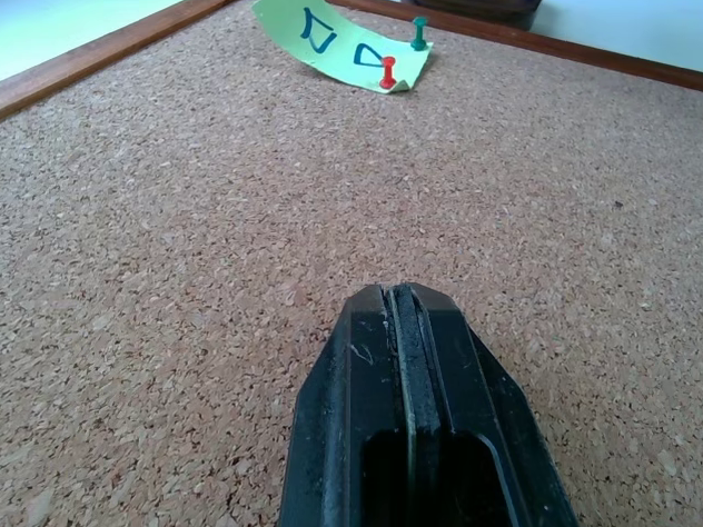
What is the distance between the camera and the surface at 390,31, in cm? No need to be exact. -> 23 cm
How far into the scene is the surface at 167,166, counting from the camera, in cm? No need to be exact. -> 14 cm
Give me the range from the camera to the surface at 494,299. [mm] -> 112 mm
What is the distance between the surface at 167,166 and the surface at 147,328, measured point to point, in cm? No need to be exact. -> 6 cm
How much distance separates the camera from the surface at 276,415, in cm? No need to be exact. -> 9 cm
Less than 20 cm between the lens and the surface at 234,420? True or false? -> true
